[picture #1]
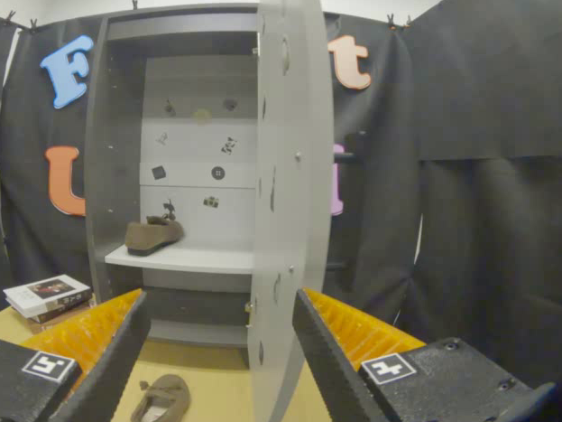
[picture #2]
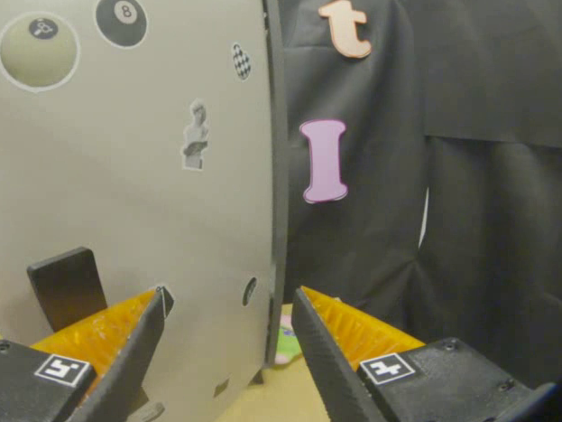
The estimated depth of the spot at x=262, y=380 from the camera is 640 millimetres.
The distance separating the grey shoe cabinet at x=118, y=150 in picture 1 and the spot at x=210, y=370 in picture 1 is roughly 697 millimetres.
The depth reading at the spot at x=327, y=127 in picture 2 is 1036 millimetres.
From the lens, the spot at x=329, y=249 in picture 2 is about 1224 millimetres away.
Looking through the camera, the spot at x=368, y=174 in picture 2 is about 1153 millimetres away.
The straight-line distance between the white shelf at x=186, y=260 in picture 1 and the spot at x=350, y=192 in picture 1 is 830 millimetres.
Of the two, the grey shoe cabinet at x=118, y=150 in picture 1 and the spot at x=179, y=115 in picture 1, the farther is the spot at x=179, y=115 in picture 1.
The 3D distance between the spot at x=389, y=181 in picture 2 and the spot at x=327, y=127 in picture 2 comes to 374 millimetres.
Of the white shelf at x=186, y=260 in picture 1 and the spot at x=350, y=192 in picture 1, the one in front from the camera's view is the white shelf at x=186, y=260 in picture 1.
